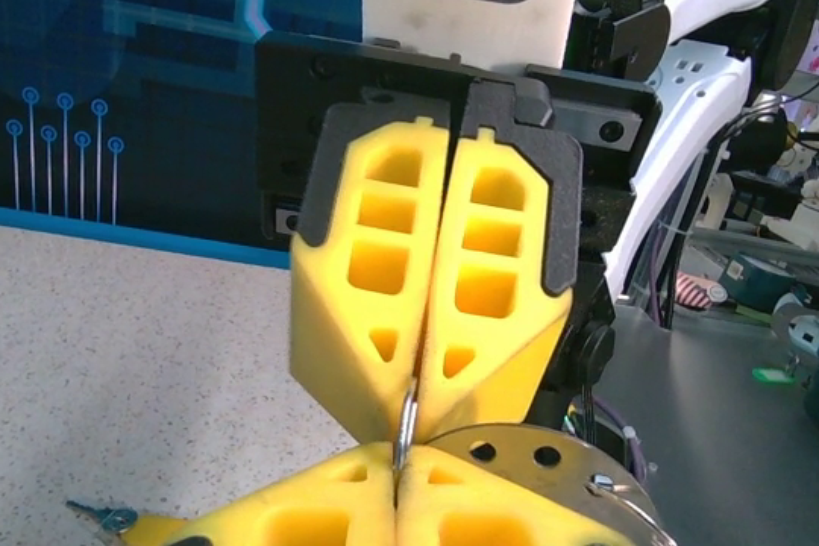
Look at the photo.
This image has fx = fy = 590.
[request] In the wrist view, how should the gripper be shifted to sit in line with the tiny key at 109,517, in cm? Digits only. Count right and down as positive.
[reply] -15.6, 19.6
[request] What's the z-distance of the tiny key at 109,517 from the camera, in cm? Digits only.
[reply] 31.9
